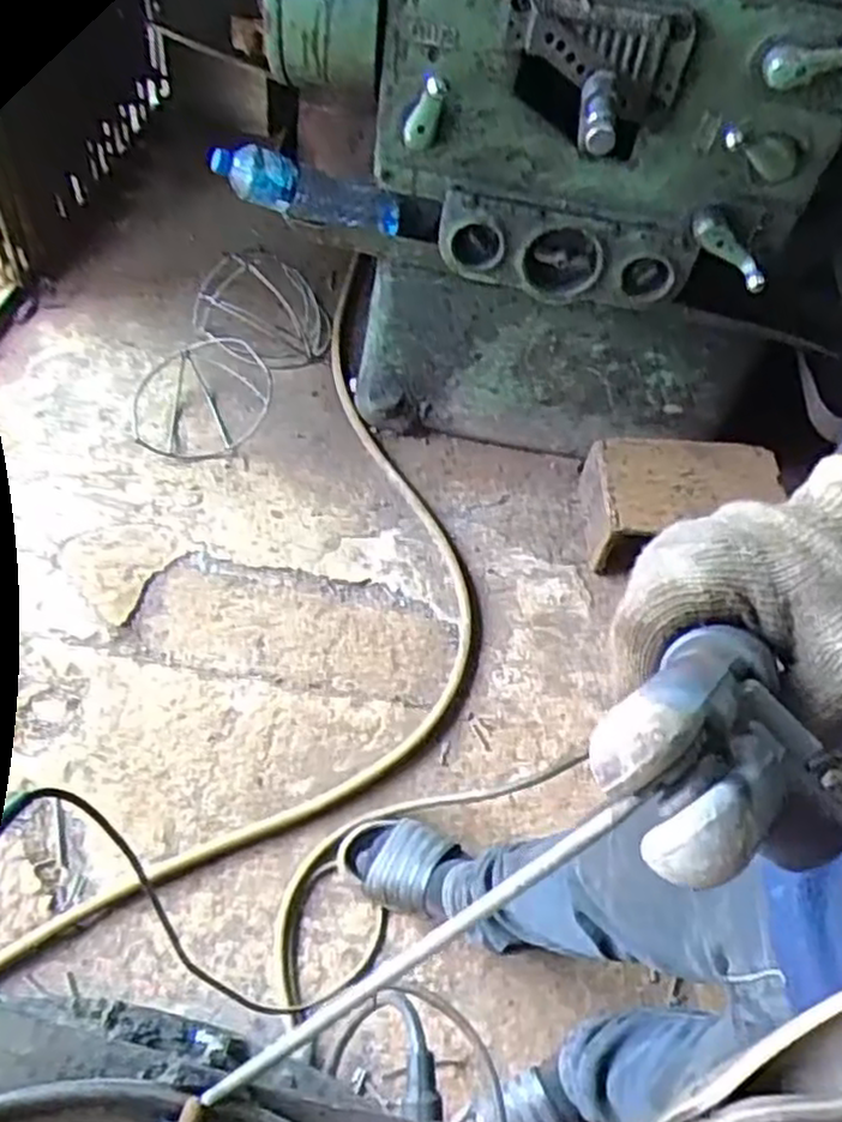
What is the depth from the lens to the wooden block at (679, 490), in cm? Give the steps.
Edge pixels: (583, 531), (773, 454)
Physical size across the line of sight ≈ 34.2 cm
Apparent size = √((773 - 583)² + (531 - 454)²) = 205 px
Focal length ≈ 820 px
Distance from the camera = focal length × physical size / apparent size = 820 × 34.2 / 205 = 136.8 cm
